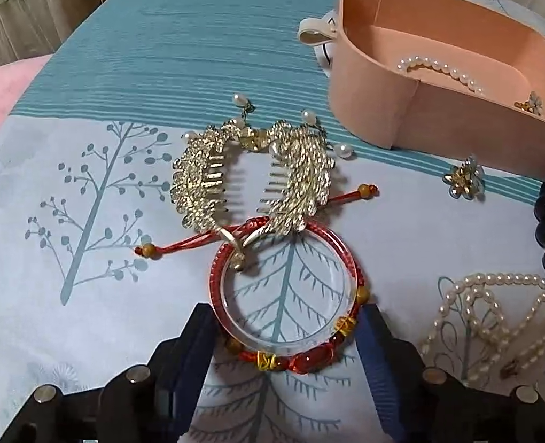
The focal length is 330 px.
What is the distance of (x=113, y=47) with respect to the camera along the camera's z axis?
0.211 metres

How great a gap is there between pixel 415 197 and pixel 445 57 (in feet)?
0.445

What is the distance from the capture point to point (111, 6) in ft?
0.816

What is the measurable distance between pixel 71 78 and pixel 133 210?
0.144 meters

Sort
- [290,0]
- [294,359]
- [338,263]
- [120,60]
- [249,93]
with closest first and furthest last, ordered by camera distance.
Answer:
[294,359], [338,263], [249,93], [120,60], [290,0]

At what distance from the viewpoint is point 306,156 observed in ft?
0.491

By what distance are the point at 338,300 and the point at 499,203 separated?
0.347 ft

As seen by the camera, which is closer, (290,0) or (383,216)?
(383,216)

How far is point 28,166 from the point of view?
162 millimetres

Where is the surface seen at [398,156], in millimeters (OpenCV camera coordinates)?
(64, -34, 158)

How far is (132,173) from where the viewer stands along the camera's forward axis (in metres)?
0.156

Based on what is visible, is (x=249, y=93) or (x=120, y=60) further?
(x=120, y=60)

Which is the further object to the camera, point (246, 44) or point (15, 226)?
point (246, 44)

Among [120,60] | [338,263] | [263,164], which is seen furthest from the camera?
[120,60]

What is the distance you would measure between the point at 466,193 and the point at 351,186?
61 millimetres

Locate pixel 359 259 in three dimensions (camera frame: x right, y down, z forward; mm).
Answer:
(37, 16, 135)

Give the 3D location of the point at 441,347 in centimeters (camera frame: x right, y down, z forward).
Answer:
(7.0, 5.2, 11.6)

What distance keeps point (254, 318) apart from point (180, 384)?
0.054 metres

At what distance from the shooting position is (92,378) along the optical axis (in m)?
0.113

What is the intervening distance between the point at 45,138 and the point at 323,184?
17.7 cm

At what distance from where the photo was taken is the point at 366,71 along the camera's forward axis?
0.127 metres

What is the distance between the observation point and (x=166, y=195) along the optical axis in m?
0.150

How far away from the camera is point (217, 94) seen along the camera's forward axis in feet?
0.587
